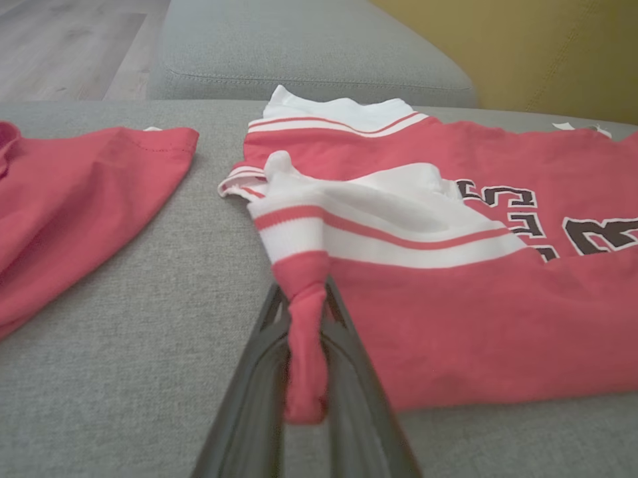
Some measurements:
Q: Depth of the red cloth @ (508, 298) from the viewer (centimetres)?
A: 14.7 cm
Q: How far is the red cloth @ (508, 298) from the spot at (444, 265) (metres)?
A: 0.031 m
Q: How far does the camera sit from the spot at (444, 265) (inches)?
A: 6.0 in
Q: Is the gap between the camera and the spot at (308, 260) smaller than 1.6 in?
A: No
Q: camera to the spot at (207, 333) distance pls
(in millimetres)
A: 133 mm
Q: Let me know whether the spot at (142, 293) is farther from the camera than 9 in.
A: No
